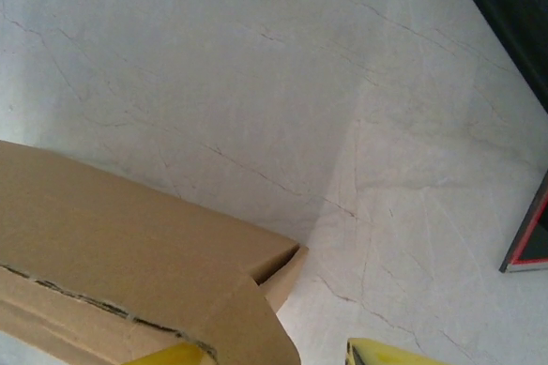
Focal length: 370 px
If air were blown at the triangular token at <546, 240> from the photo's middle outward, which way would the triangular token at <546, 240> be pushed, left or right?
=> right
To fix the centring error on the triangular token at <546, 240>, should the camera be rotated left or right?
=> right
